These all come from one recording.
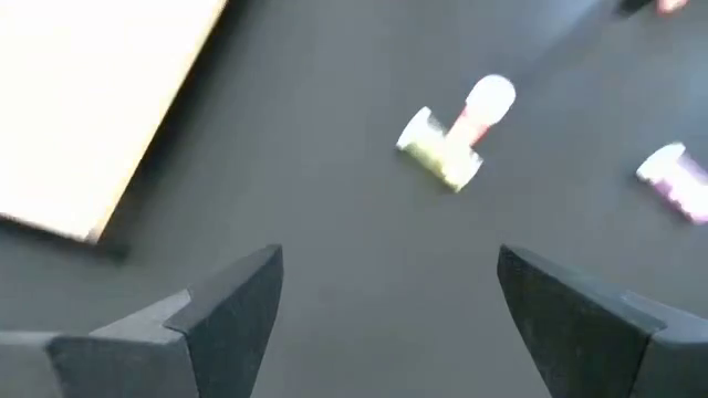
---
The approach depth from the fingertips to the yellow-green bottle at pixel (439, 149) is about 18.1cm.
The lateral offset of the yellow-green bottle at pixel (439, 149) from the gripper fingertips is 5.4cm to the right.
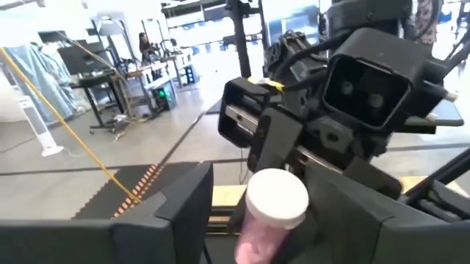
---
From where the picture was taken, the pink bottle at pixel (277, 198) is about 9.7cm away.
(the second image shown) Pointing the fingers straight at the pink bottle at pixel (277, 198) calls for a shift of 0.6cm to the right and 0.2cm down.
